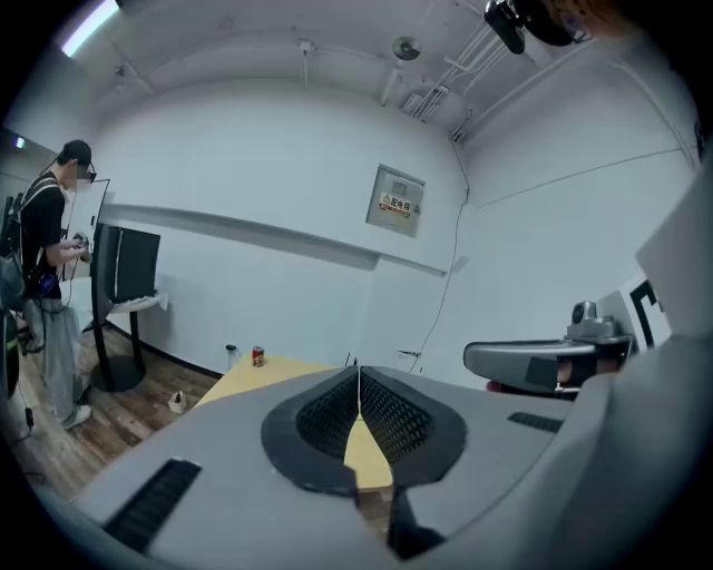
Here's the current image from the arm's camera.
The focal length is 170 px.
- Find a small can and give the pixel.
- (259, 355)
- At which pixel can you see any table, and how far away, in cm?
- (277, 374), 64.1 cm
